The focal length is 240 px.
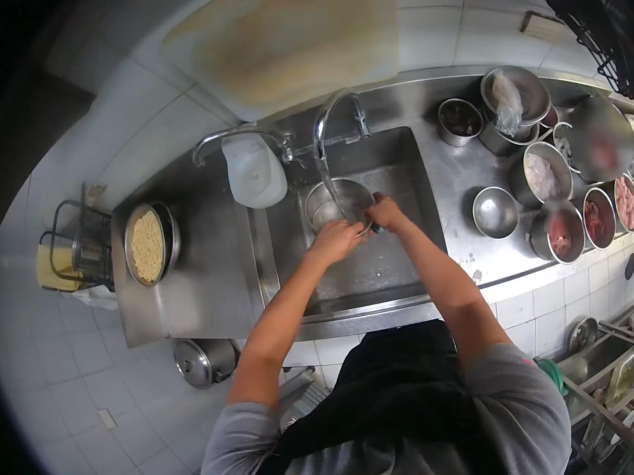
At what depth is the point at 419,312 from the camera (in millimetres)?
547

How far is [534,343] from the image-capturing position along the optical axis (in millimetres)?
898

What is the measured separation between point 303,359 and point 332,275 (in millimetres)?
873

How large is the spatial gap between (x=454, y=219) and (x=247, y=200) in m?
0.55

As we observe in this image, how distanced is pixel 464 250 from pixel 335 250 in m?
0.34

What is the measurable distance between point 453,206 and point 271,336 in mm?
528

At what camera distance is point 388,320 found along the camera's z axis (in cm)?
56.7

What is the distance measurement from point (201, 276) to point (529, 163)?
114.0 centimetres

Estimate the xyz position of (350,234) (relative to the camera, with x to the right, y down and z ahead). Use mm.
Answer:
(72, -7, 525)

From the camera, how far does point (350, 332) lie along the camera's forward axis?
0.59m

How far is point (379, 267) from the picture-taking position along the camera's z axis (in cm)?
89.2

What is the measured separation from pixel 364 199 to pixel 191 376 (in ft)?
4.72

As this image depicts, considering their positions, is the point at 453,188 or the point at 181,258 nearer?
the point at 453,188

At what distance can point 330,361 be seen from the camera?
4.547ft

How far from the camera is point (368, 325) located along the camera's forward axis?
58.0 centimetres

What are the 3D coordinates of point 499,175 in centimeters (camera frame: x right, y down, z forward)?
(49.2, -18.2, 51.0)

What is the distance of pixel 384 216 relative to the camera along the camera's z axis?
530 mm

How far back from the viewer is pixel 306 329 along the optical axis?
0.62m

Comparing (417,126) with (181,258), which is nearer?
(417,126)

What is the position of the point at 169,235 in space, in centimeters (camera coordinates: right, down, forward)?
(-54.4, -1.3, 77.0)
